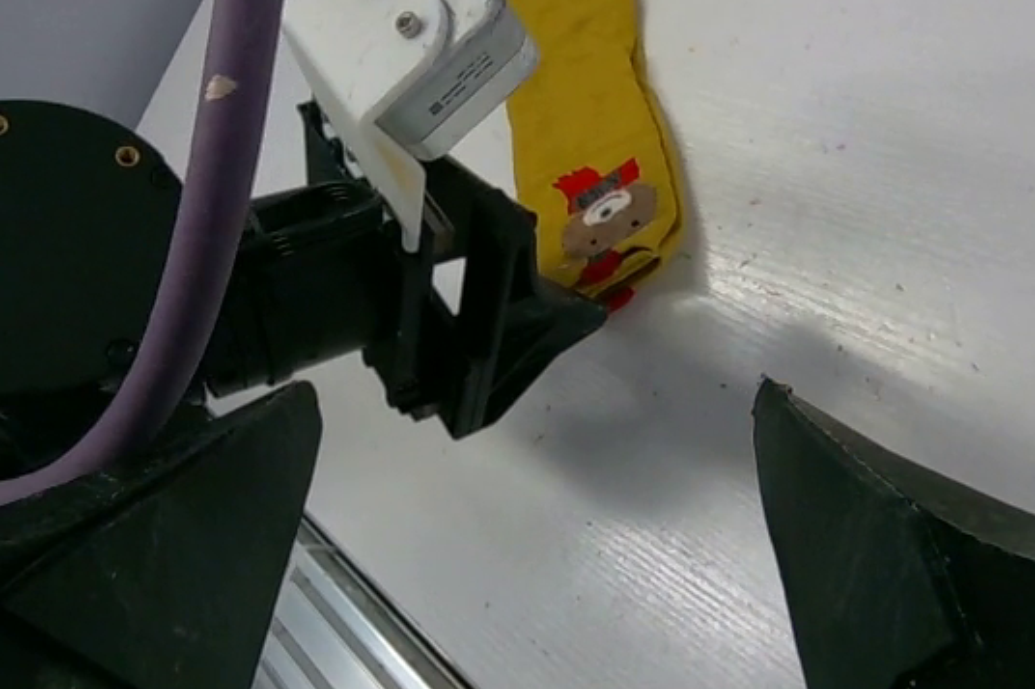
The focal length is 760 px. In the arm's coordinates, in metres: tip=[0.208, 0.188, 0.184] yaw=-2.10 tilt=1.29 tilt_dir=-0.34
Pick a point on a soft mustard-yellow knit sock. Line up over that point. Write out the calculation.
Soft mustard-yellow knit sock: pixel (597, 176)
Going straight down, the gripper lands at: (809, 495)
Offset right in the image ≈ -0.081 m
Offset up in the image ≈ 0.156 m
Image right, in the arm's axes = (cos(yaw), sin(yaw)) = (cos(-2.10), sin(-2.10)) = (-0.505, -0.863)
Image up, in the arm's axes = (-sin(yaw), cos(yaw)) = (0.863, -0.505)
Move = offset right × image right + offset up × image up = -0.081 × (-0.505, -0.863) + 0.156 × (0.863, -0.505) = (0.176, -0.009) m
Goal = tip + move = (0.208, 0.188) + (0.176, -0.009) = (0.384, 0.179) m
Distance to move = √(0.176² + (-0.009)²) = 0.176 m
Lined up to begin with (within 0.02 m)? 0.176 ≥ 0.02, so no
